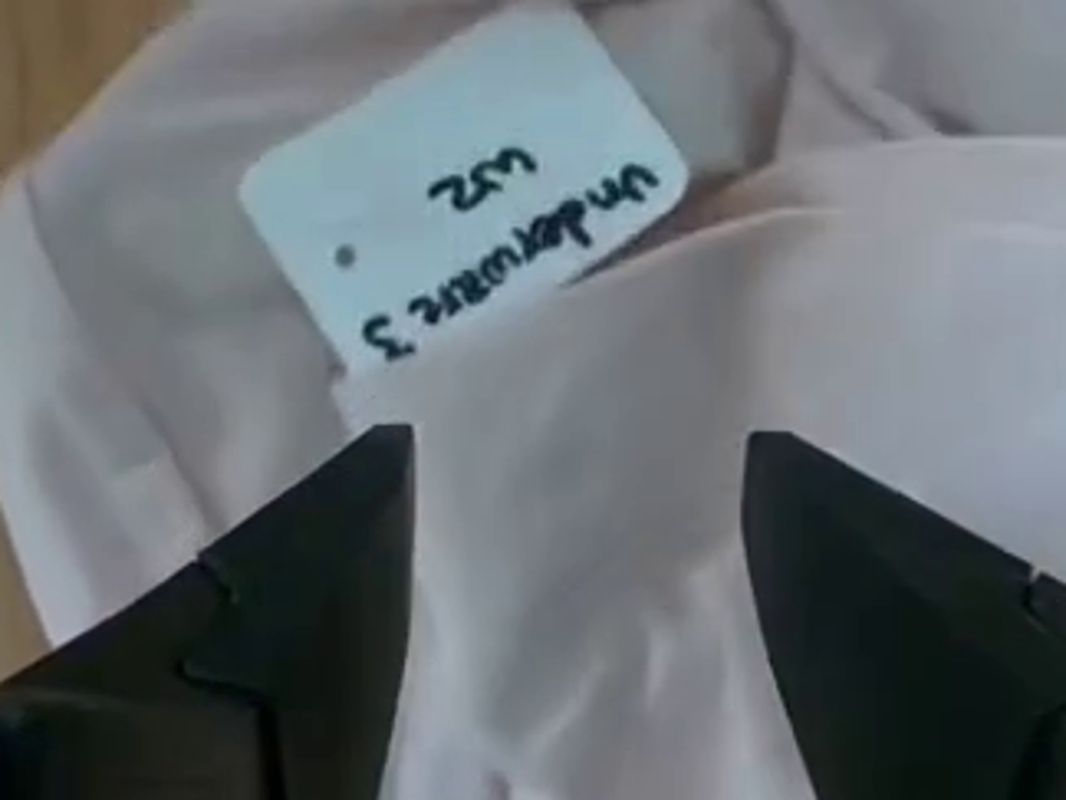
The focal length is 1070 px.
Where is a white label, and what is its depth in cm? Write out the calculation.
Pixel: (495, 169)
Edge pixels: (298, 290), (629, 87)
Size in pixels = √((629 − 298)² + (290 − 87)²) = 388 px
Physical size ≈ 5.0 cm
Distance = focal length × physical size / size in pixels = 1070 × 5.0 / 388 = 13.8 cm
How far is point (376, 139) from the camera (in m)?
0.138
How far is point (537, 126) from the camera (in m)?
0.137
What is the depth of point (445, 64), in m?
0.138
